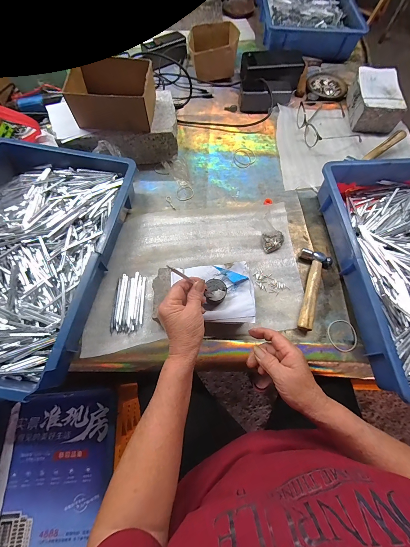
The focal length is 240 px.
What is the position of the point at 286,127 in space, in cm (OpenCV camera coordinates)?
(20.3, -36.4, 60.4)

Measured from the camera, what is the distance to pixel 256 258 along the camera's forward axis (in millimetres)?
476

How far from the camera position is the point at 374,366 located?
389 mm

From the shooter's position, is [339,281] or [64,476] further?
[64,476]

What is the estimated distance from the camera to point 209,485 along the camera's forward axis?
305mm

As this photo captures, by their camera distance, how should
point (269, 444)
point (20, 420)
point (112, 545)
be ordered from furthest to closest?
point (20, 420), point (269, 444), point (112, 545)

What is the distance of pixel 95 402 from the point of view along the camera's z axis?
0.60 m

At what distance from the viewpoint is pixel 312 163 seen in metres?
0.57

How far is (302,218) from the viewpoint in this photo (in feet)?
1.69

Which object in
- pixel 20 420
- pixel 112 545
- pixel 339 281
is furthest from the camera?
pixel 20 420

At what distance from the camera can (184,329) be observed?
31.6cm

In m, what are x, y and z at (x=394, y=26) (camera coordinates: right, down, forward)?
(1.199, -1.556, 1.526)

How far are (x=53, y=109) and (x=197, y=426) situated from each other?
26.84 inches

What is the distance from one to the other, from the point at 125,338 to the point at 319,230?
17.15 inches

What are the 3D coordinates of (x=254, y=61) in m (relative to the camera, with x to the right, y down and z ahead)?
(0.122, -0.525, 0.601)

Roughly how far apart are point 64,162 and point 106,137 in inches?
3.87

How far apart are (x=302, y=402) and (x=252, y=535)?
14.3cm

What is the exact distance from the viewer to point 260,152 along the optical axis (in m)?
0.58

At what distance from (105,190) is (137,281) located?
190 mm

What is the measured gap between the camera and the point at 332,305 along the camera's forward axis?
44.2 centimetres

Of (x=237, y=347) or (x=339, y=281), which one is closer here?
(x=237, y=347)

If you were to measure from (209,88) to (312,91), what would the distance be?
0.902 feet

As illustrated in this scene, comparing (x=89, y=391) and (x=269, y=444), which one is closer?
(x=269, y=444)
